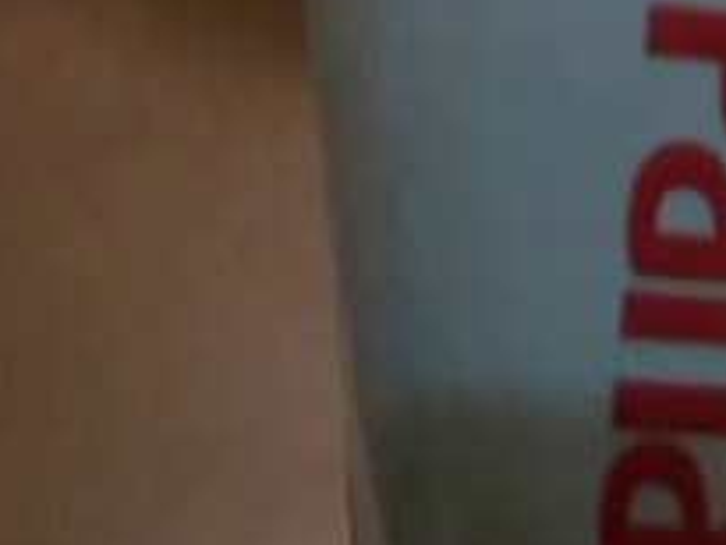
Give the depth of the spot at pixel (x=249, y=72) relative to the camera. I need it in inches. From the viewpoint of this photo, the spot at pixel (x=249, y=72) is 9.9 inches away.
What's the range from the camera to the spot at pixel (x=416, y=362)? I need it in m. From the viewpoint of this photo, the spot at pixel (x=416, y=362) is 0.059 meters away.
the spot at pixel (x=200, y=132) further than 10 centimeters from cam yes
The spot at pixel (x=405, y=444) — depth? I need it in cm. The distance from the camera to the spot at pixel (x=405, y=444) is 6.0 centimeters.
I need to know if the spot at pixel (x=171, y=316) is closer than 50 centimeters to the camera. yes
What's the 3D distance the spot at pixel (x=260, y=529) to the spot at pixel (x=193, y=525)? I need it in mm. The distance of the spot at pixel (x=260, y=529) from the spot at pixel (x=193, y=525) is about 14 millimeters.
